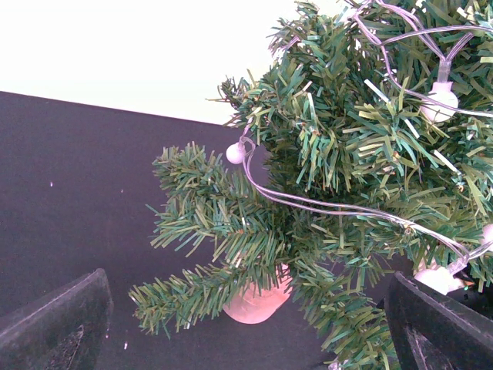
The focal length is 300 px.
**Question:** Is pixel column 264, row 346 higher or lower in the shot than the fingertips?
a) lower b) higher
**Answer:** a)

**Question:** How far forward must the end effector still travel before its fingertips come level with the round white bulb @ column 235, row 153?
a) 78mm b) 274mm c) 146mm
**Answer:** c)

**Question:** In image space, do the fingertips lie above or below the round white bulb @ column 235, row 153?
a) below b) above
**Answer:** a)

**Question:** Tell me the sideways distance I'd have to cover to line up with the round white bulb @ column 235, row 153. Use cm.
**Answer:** Left 1.2cm.

